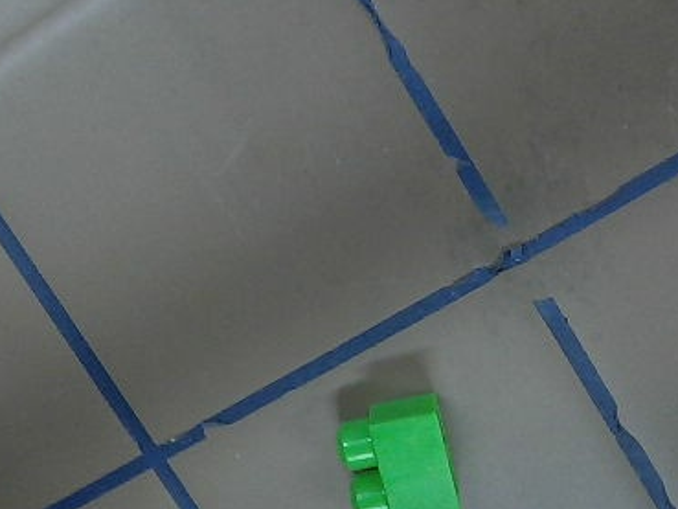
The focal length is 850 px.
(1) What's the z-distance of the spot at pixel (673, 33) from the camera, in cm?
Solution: That's 43.2 cm.
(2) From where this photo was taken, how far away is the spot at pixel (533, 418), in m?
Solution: Depth: 0.478 m.
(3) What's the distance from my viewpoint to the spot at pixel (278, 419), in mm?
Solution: Roughly 490 mm from the viewpoint.
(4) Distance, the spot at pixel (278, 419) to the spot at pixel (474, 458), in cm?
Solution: Somewhere around 11.3 cm.
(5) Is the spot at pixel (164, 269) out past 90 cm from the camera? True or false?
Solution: False
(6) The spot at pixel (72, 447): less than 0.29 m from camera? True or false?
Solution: False
